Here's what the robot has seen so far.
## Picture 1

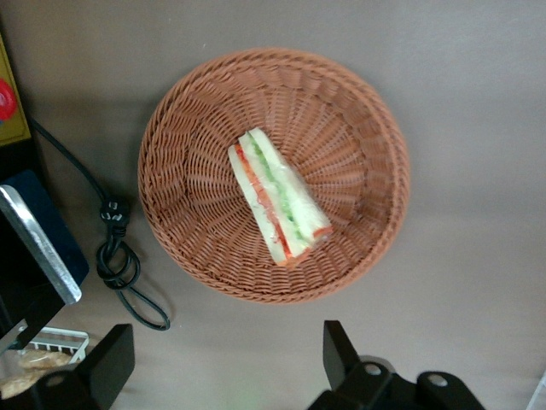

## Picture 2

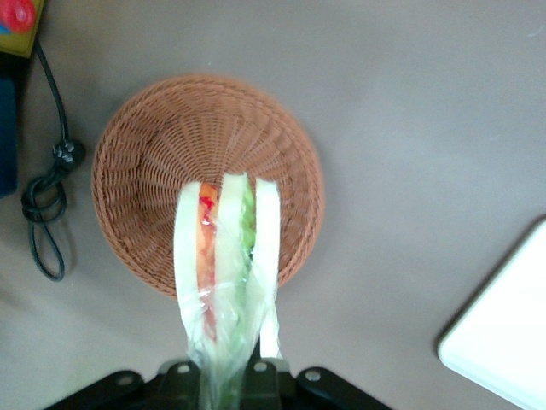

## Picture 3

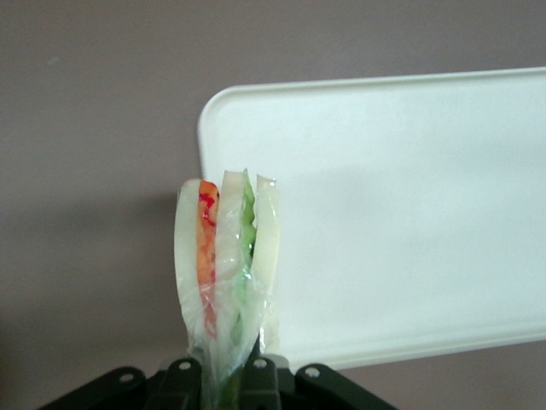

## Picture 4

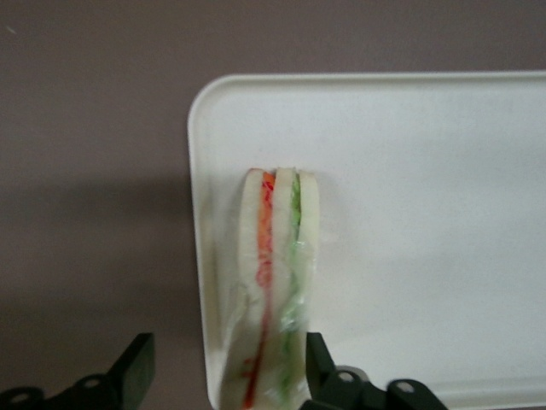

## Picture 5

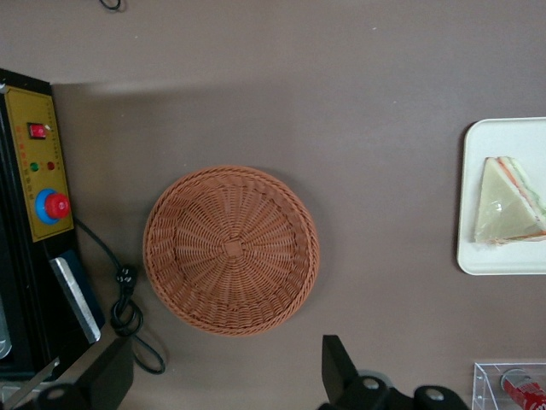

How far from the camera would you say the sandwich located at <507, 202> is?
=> 55.4 cm.
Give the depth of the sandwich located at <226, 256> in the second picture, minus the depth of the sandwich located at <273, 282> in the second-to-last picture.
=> -3.0 cm.
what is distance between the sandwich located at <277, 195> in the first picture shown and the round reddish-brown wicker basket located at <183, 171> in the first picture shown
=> 14.2 cm.
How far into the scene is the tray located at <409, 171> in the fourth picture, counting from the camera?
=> 24.3 cm.
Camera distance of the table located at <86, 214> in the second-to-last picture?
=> 23.6 cm.
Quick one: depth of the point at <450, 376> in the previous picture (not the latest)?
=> 27.6 cm.
